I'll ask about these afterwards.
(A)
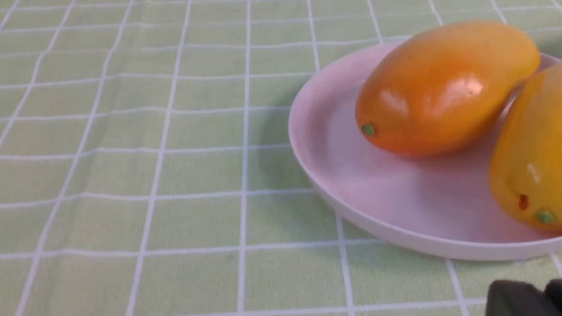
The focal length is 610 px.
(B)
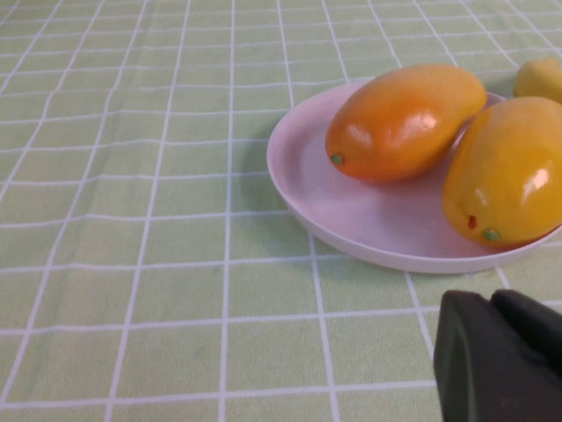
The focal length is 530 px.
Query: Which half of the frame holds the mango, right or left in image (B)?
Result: Right
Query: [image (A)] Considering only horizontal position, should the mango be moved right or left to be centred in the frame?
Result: Left
